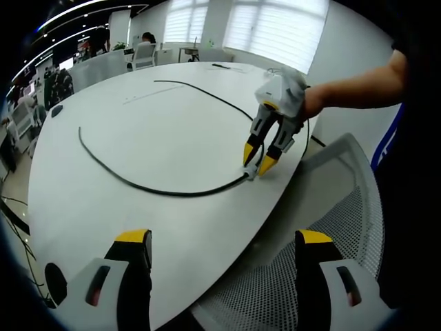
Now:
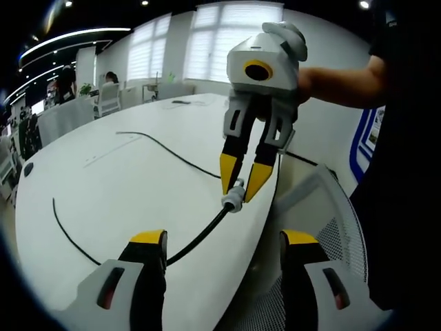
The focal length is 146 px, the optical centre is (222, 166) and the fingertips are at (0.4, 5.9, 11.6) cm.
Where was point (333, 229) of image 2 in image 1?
[357, 198]
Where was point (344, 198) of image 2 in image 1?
[369, 170]
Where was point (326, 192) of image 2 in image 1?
[353, 159]
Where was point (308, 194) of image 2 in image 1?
[334, 157]
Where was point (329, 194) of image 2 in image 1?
[355, 162]
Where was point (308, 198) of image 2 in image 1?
[334, 161]
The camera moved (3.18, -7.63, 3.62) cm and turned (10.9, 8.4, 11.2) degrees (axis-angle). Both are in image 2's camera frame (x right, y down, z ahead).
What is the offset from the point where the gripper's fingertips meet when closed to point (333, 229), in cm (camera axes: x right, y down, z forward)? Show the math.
In image 1: (357, 198)
Lens distortion: too large to triangulate
Estimated depth ≈ 17.0 cm
Right of the camera ≈ 18.1 cm
Down from the camera ≈ 10.3 cm
From the fingertips = (right, down, depth) - fingertips = (18.1, 10.3, 17.0) - (0.4, 5.9, 11.6) = (17.7, 4.4, 5.4) cm
Between the fingers? no
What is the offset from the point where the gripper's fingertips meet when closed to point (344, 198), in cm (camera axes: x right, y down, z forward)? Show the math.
In image 1: (369, 170)
Lens distortion: too large to triangulate
Estimated depth ≈ 17.6 cm
Right of the camera ≈ 20.2 cm
Down from the camera ≈ 5.3 cm
From the fingertips = (right, down, depth) - fingertips = (20.2, 5.3, 17.6) - (0.4, 5.9, 11.6) = (19.8, -0.6, 6.0) cm
Between the fingers? no
